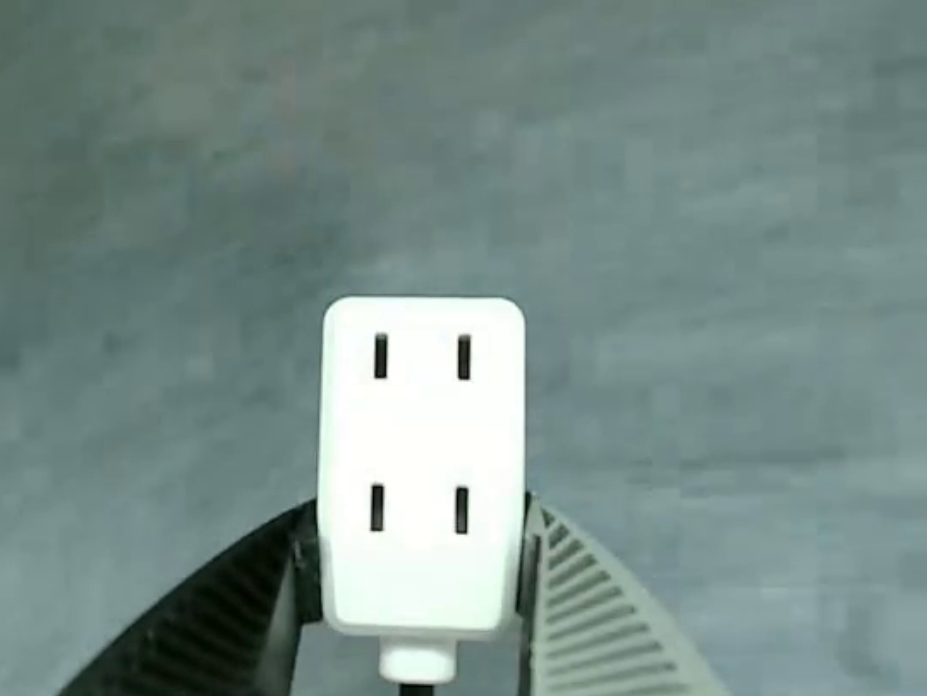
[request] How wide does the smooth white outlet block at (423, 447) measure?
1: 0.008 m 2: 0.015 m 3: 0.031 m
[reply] 3
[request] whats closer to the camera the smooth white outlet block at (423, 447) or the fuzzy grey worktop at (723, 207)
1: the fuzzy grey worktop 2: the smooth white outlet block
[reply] 2
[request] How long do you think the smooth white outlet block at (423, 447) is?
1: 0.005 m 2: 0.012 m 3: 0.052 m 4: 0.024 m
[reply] 3
